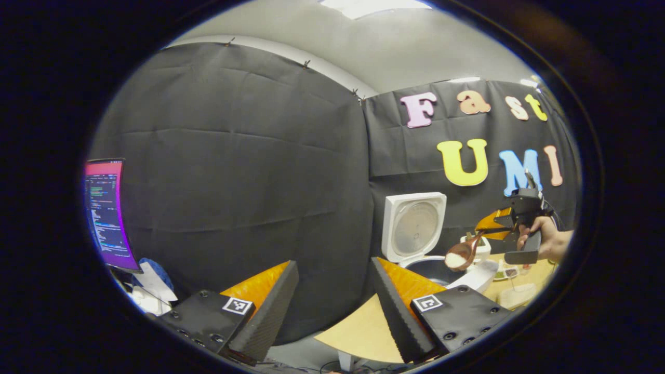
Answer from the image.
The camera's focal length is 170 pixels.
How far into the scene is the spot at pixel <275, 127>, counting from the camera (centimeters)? 73.5cm
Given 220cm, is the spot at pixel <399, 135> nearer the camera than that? yes
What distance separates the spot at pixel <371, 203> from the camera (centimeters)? 124.2cm
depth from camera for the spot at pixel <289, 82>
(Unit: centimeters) 80.3cm
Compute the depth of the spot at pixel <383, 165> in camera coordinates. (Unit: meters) 1.229m
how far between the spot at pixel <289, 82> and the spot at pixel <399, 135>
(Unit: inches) 35.8in
